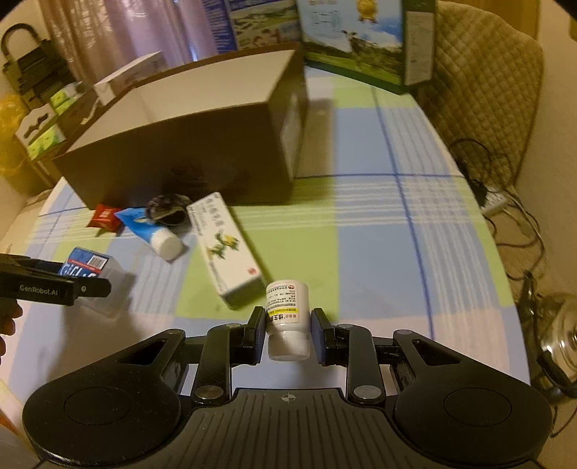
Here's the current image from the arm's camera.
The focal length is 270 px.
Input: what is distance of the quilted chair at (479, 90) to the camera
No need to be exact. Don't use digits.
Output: forty-seven centimetres
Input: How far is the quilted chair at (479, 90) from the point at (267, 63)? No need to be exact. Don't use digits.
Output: fifty-four centimetres
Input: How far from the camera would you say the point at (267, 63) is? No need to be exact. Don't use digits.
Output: thirty-six centimetres
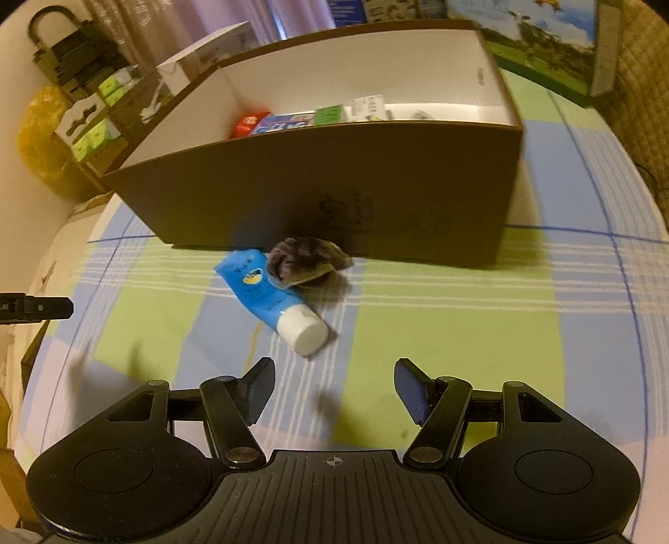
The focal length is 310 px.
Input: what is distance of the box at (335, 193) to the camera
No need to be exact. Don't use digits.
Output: nineteen centimetres
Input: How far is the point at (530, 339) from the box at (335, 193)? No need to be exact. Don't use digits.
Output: sixteen centimetres
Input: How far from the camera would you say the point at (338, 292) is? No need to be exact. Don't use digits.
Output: twenty-four centimetres
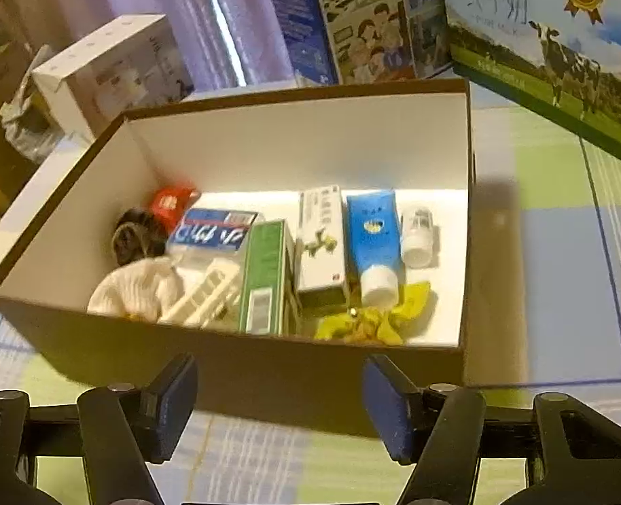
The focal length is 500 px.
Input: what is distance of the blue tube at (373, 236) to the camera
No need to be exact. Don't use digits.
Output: forty-two centimetres
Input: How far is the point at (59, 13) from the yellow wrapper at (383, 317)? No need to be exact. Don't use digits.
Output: one hundred seventy-two centimetres
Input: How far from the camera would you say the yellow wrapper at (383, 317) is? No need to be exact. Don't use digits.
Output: thirty-seven centimetres
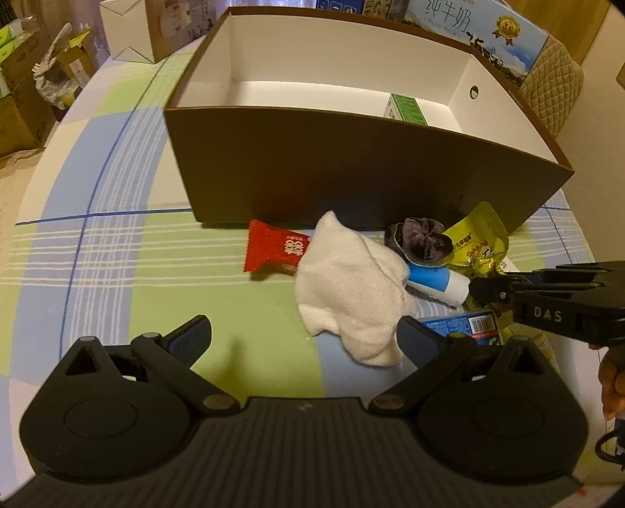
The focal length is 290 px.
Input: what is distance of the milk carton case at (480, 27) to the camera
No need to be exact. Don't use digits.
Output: thirty-four centimetres
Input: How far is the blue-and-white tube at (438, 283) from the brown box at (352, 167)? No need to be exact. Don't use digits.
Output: eleven centimetres
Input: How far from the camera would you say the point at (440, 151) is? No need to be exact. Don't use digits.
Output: seventeen centimetres
